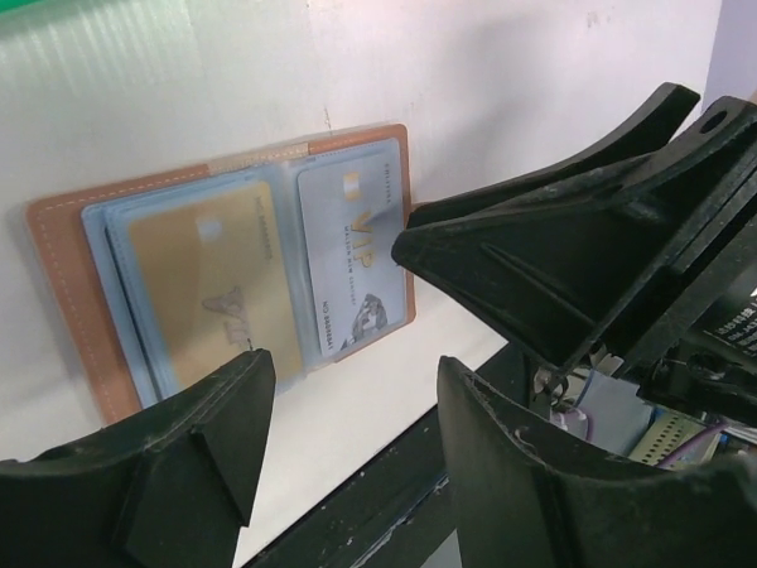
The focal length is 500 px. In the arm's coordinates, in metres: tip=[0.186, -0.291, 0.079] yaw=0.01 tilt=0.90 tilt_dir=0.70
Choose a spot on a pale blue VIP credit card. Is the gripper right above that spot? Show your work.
Pale blue VIP credit card: at (351, 198)
Spot straight below the gripper: (240, 304)
Offset right in the image ≈ 0.058 m
Offset up in the image ≈ 0.035 m
Image right, in the arm's axes = (cos(yaw), sin(yaw)) = (cos(0.01), sin(0.01)) = (1.000, 0.010)
Image up, in the arm's axes = (-sin(yaw), cos(yaw)) = (-0.010, 1.000)
Move = offset right × image right + offset up × image up = 0.058 × (1.000, 0.010) + 0.035 × (-0.010, 1.000) = (0.058, 0.036) m
Goal = tip + move = (0.186, -0.291) + (0.058, 0.036) = (0.244, -0.255) m
Length of the move = √(0.058² + 0.036²) = 0.068 m
Lined up (within 0.02 m)? 0.068 ≥ 0.02, so no
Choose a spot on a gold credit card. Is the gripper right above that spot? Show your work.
Gold credit card: at (207, 253)
Spot straight below the gripper: (240, 304)
Offset right in the image ≈ -0.011 m
Offset up in the image ≈ 0.023 m
Image right, in the arm's axes = (cos(yaw), sin(yaw)) = (cos(0.01), sin(0.01)) = (1.000, 0.010)
Image up, in the arm's axes = (-sin(yaw), cos(yaw)) = (-0.010, 1.000)
Move = offset right × image right + offset up × image up = -0.011 × (1.000, 0.010) + 0.023 × (-0.010, 1.000) = (-0.011, 0.023) m
Goal = tip + move = (0.186, -0.291) + (-0.011, 0.023) = (0.175, -0.268) m
Length of the move = √((-0.011)² + 0.023²) = 0.025 m
Lined up (within 0.02 m)? 0.025 ≥ 0.02, so no
